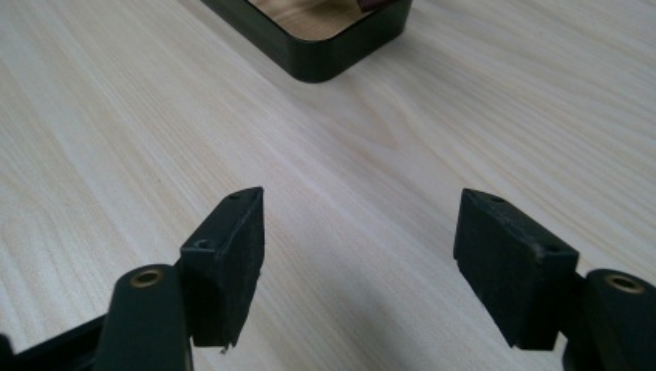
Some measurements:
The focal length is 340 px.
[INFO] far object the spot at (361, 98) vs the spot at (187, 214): The spot at (361, 98)
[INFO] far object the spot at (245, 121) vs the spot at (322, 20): The spot at (322, 20)
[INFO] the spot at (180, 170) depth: 171mm
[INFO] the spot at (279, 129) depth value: 185mm
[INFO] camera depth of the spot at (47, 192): 163mm
